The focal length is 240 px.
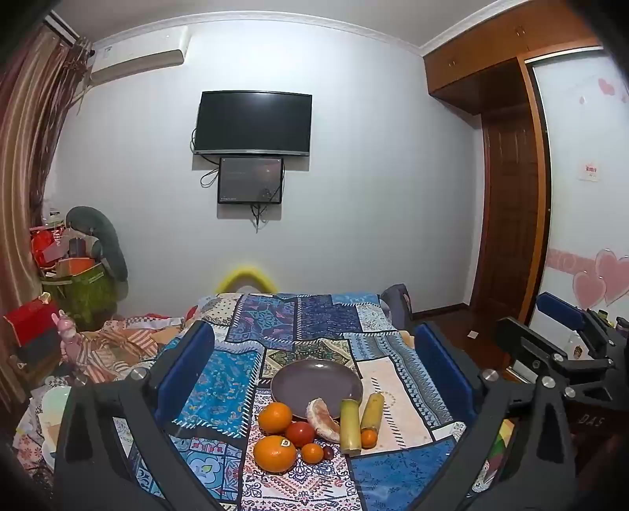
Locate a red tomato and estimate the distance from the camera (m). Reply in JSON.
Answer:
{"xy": [300, 433], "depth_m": 0.314}

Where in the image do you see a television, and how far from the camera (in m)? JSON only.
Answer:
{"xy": [254, 123], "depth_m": 1.299}

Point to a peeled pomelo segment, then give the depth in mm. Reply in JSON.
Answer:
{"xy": [323, 420], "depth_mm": 349}

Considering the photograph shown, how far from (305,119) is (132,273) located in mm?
1559

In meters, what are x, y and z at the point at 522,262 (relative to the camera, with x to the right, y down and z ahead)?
(1.731, 0.078, 1.469)

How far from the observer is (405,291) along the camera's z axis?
1688 millimetres

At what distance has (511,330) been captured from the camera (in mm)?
100

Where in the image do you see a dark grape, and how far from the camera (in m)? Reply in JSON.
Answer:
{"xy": [328, 453], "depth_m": 0.288}

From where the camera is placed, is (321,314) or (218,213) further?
(218,213)

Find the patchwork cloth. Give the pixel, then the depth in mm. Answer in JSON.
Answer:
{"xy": [220, 377], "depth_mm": 446}

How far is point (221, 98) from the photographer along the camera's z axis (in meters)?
1.206

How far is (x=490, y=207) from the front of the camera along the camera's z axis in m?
1.809

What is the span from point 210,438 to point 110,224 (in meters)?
1.527

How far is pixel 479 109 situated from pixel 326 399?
2569mm

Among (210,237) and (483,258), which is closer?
(210,237)

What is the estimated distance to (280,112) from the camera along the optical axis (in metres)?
1.325

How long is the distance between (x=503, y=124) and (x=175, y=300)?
3079 millimetres

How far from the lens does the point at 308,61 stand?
133.8cm

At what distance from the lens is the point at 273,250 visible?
1560mm

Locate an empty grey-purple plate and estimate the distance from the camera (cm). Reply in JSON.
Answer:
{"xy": [317, 382], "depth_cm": 48.8}

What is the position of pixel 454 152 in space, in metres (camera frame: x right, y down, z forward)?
(1.255, -0.912, 1.783)

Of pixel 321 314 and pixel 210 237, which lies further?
pixel 210 237

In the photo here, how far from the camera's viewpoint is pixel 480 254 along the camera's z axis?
1.959 meters
